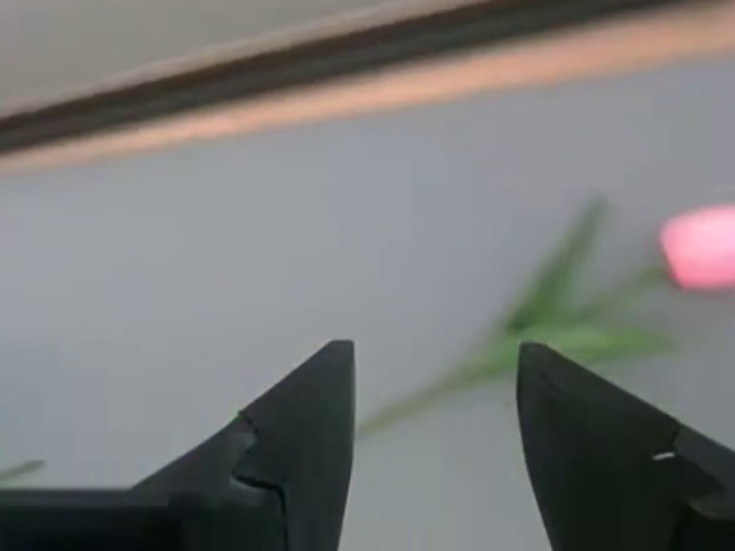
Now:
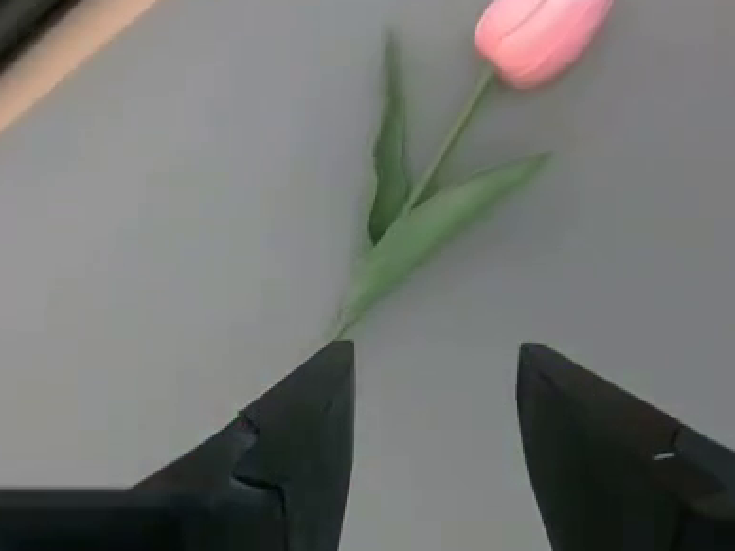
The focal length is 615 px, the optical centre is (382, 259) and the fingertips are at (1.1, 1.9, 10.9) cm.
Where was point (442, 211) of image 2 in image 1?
[575, 338]
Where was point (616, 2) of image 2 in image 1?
out of view
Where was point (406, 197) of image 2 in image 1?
[555, 314]
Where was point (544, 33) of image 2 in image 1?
[719, 258]
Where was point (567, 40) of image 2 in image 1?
out of view
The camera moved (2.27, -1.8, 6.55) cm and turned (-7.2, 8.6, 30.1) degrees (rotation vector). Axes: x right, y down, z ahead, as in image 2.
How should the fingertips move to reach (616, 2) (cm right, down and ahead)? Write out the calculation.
In image 1: out of view, so can't triangulate
Depth by eye ~ 20.8 cm
Right of the camera = (x - centre x) * depth / focal length = (616 - 382) * 20.8 / 615 = 7.9 cm
Down from the camera = (y - centre y) * depth / focal length = (2 - 259) * 20.8 / 615 = -8.7 cm
From the fingertips = (right, down, depth) - fingertips = (7.9, -8.7, 20.8) - (1.1, 1.9, 10.9) = (6.8, -10.6, 9.9) cm
Between the fingers? no
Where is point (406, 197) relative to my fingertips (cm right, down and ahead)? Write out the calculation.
In image 1: (555, 314)
Lens distortion: small
With the camera's turn undone = (555, 314) rotated by (7.2, -8.6, -30.1) degrees = (448, 171)
Disparity in x = 448 - 406 = 42 px
Pixels from centre = 448 - 382 = 66 px
Depth = (focal length * move right - pixels from centre * move ahead) / disparity = (615 * 2.27 - 66 * 6.55) / 42 = (1396.05 - 432.3) / 42 = 963.75 / 42 = 22.9 cm
Right of the camera = (x - centre x) * depth / focal length = (406 - 382) * 22.9 / 615 = 0.9 cm
Down from the camera = (y - centre y) * depth / focal length = (197 - 259) * 22.9 / 615 = -2.3 cm
From the fingertips = (right, down, depth) - fingertips = (0.9, -2.3, 22.9) - (1.1, 1.9, 10.9) = (-0.2, -4.2, 12.0) cm
Between the fingers? no
